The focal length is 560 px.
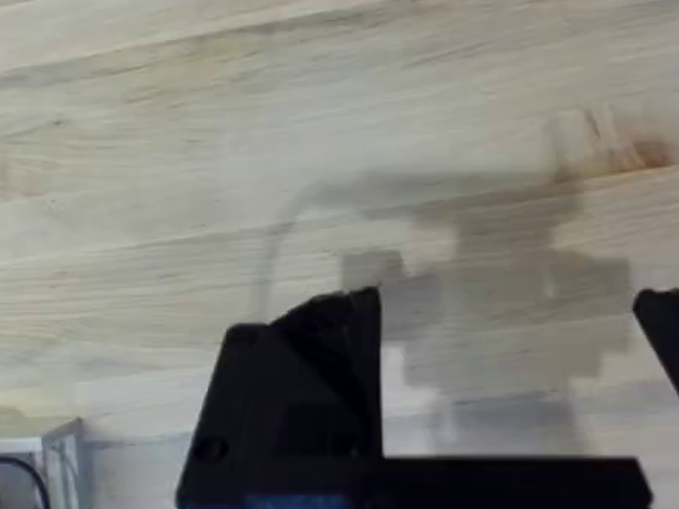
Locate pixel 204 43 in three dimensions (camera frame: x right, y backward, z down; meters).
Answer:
(-0.093, -0.400, -0.146)

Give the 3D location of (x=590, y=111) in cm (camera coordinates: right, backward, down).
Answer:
(16.4, -35.6, -9.4)

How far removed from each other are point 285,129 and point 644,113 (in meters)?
0.238

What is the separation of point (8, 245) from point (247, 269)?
0.181 m

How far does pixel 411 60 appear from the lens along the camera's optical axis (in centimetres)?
37.5

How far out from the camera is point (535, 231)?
1.198 ft

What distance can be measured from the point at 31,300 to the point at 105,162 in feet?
0.383

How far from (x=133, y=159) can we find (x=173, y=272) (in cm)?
8.6

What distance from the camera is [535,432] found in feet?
1.214

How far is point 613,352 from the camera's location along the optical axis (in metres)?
0.359

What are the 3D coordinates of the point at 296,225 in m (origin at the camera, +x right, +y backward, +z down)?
(-0.029, -0.393, -0.020)

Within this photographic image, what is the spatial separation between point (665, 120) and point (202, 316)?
340 mm

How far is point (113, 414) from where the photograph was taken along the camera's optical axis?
0.422m

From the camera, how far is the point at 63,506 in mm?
417

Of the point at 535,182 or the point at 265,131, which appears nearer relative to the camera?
the point at 535,182

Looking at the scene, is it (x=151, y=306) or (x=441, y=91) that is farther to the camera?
(x=151, y=306)

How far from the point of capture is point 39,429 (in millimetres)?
407

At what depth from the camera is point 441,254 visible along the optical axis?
37.7 cm

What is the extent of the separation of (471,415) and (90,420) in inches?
10.93

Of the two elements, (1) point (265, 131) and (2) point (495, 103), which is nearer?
(2) point (495, 103)

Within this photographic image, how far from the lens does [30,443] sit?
0.393 metres
